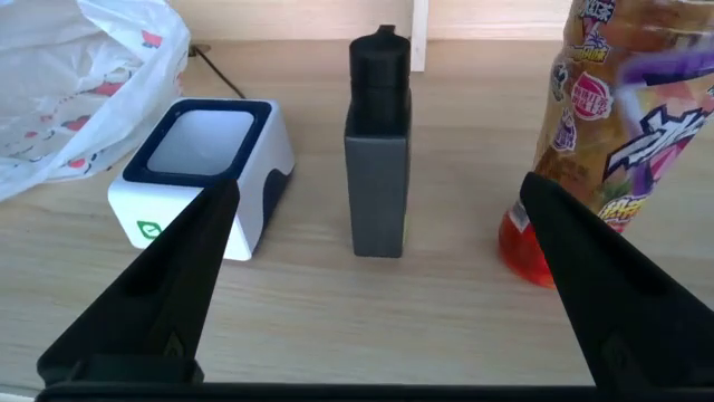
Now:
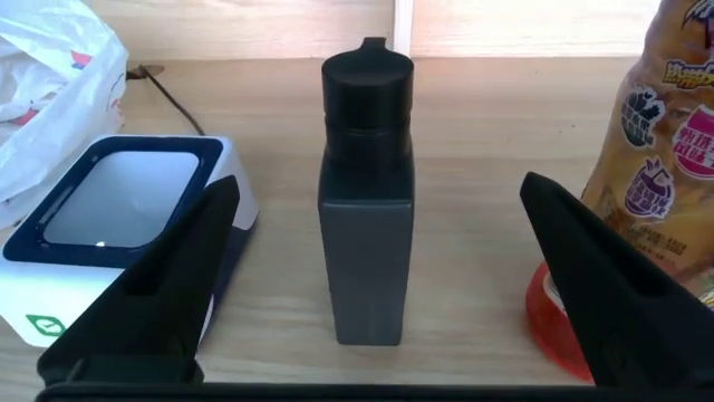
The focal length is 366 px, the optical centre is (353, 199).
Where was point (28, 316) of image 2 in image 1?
[138, 222]
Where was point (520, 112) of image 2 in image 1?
[520, 89]
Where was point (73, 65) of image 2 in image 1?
[143, 44]
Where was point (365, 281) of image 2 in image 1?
[375, 198]
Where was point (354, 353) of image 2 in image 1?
[366, 262]
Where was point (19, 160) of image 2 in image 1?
[113, 118]
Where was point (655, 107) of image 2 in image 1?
[563, 74]
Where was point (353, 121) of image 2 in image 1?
[369, 81]
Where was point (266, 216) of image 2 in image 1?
[300, 167]
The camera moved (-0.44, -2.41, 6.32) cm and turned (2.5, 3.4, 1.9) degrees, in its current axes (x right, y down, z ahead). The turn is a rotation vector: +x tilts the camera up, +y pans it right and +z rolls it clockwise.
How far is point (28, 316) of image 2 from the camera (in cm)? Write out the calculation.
Same point in image 1: (138, 222)
Lens distortion: small
Without the rotation = (138, 222) rotated by (-2.5, -3.4, -1.9) degrees = (108, 247)
Disparity in x = 108 - 28 = 80 px
Pixels from centre = 108 - 353 = -245 px
Depth = (focal length * move right - pixels from centre * move ahead) / disparity = (366 * (-0.44) - (-245) * 6.32) / 80 = (-161.04 - (-1548.4)) / 80 = 1387.36 / 80 = 17.3 cm
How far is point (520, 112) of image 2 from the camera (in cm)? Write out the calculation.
Same point in image 1: (520, 89)
Lens distortion: small
Without the rotation = (520, 89) rotated by (-2.5, -3.4, -1.9) degrees = (489, 104)
Disparity in x = 489 - 520 = -31 px
Pixels from centre = 489 - 353 = 136 px
Depth = (focal length * move right - pixels from centre * move ahead) / disparity = (366 * (-0.44) - 136 * 6.32) / (-31) = (-161.04 - 859.52) / (-31) = -1020.56 / (-31) = 32.9 cm
